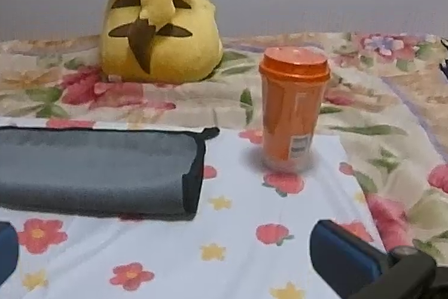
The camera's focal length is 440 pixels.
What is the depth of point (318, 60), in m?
0.47
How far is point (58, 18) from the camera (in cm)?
191.4
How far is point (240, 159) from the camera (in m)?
0.55
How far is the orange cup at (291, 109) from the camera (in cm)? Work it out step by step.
Actual size ≈ 6.5 cm
Endpoints: (263, 109), (319, 109)
Size in the image = 319 − 263 = 56 px
Distance from the camera = focal length × actual size / size in the image = 440 × 6.5 / 56 = 51.1 cm
